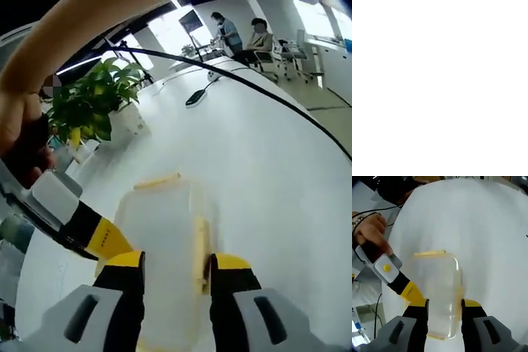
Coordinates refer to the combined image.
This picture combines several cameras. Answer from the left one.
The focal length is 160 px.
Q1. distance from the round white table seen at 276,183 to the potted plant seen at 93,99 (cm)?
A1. 47.2 cm

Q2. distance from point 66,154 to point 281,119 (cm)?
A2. 299.8 cm

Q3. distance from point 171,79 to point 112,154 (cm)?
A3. 94.4 cm

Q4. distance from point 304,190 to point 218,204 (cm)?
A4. 12.4 cm

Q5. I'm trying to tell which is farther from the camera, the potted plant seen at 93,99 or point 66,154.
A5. point 66,154

